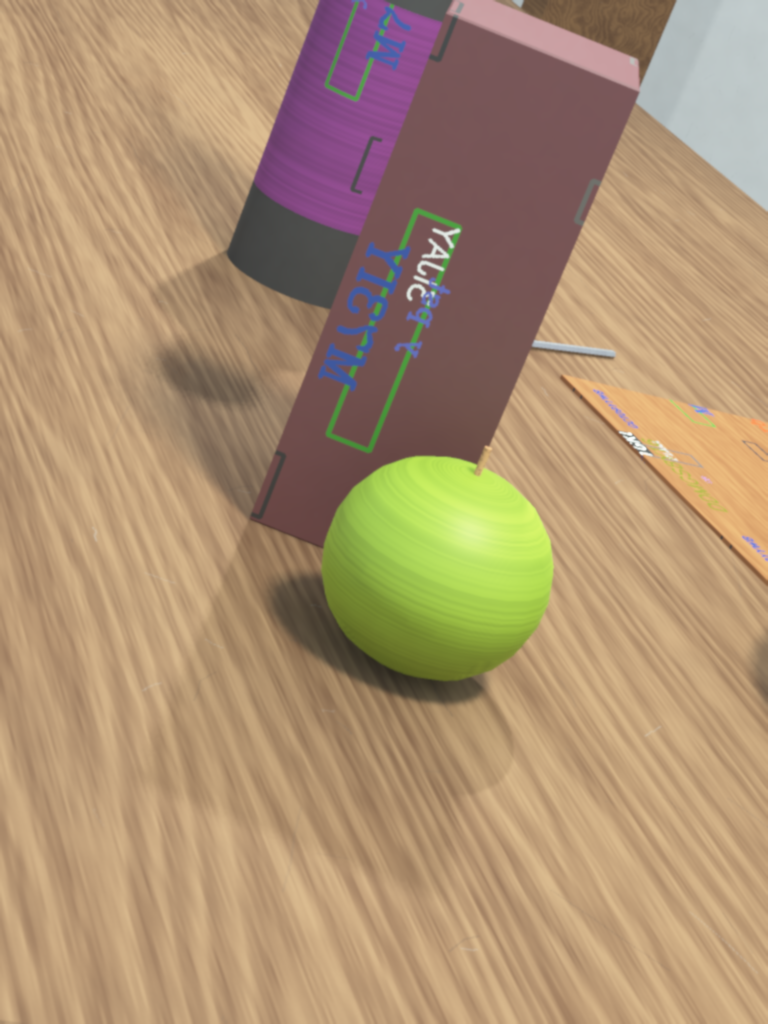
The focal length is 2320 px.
Is it point x=5, y=907 or the box near x=453, y=257 that's closer to the camera?
A) the box near x=453, y=257 B) point x=5, y=907
B
For this image, determine the depth of point x=68, y=363.
A) 0.281 metres B) 0.935 metres C) 0.513 metres
B
Is it point x=315, y=26 or point x=539, y=226 that's closer to the camera?
A) point x=315, y=26 B) point x=539, y=226
B
How far from the camera would you say point x=415, y=318 is?
A) 3.916 metres B) 8.534 metres C) 1.797 metres D) 0.825 metres
D
Is point x=419, y=24 nearer to the camera than point x=616, y=137, or the other way round?
A) point x=616, y=137 B) point x=419, y=24
A
